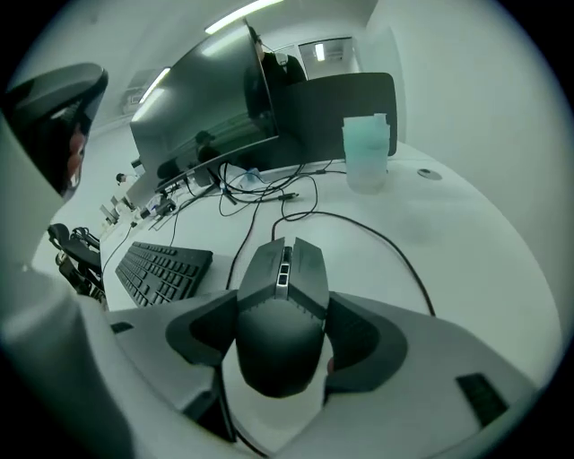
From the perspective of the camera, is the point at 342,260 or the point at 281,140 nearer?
the point at 342,260

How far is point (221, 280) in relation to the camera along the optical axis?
17.8cm

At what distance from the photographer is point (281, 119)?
1.096 feet

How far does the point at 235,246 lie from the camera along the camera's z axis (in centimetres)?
22.3

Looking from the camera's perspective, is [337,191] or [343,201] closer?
[343,201]

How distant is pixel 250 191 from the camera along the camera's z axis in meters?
0.345

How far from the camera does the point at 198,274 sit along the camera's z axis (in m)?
0.155

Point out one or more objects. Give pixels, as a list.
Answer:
- black mouse [280, 314]

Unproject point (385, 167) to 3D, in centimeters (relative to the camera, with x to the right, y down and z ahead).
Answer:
(16.5, -10.0, 19.0)

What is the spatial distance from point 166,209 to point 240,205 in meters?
0.462

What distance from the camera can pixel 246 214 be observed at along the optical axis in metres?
0.291

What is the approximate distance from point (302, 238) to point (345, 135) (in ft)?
0.602

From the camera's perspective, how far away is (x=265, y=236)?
0.224m

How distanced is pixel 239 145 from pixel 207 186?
38.0 cm

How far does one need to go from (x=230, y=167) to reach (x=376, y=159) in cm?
39.6

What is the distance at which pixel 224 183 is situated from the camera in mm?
359

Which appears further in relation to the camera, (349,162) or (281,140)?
(281,140)

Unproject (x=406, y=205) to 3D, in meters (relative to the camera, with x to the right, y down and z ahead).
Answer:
(0.202, -0.035, 0.185)
